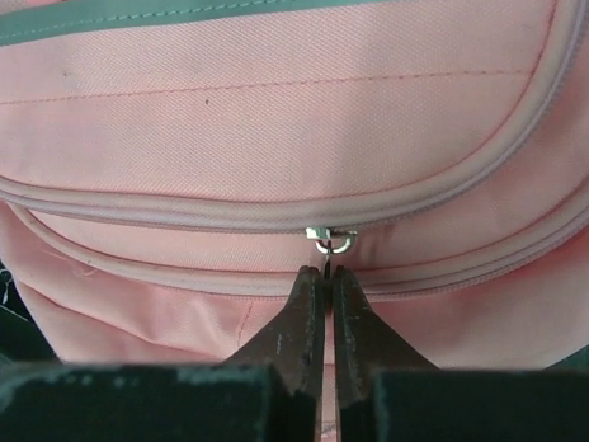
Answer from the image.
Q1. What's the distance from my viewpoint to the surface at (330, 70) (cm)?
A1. 12.2 centimetres

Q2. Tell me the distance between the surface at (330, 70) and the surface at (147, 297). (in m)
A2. 0.124 metres

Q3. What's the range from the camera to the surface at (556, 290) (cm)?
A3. 13.6 centimetres

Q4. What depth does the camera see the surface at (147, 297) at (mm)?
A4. 202 millimetres

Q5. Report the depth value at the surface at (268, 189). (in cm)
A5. 13.6 centimetres

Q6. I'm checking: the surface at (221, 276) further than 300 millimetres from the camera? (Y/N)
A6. N

